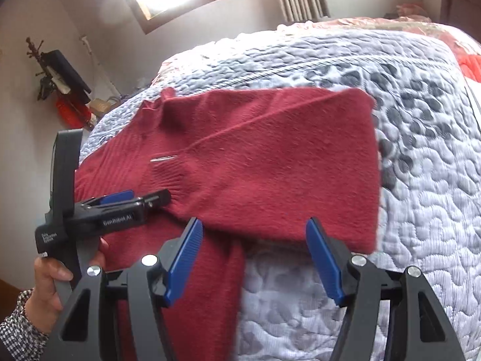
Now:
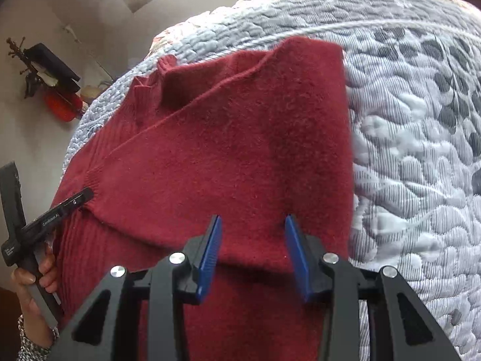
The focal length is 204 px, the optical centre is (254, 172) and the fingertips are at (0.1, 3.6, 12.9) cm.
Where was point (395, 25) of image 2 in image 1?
[325, 64]
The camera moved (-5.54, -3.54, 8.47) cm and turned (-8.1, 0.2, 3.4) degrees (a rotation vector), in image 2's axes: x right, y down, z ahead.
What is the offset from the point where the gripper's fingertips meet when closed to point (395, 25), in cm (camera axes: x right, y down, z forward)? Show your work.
In image 1: (325, 64)
Lens distortion: too large to triangulate
Estimated depth ≈ 12.5 cm
Right of the camera ≈ 14.2 cm
Down from the camera ≈ -14.7 cm
From the fingertips = (right, down, depth) − fingertips = (14.2, -14.7, 12.5) − (0.1, 3.6, 12.9) = (14.1, -18.3, -0.4) cm
Between the fingers? no
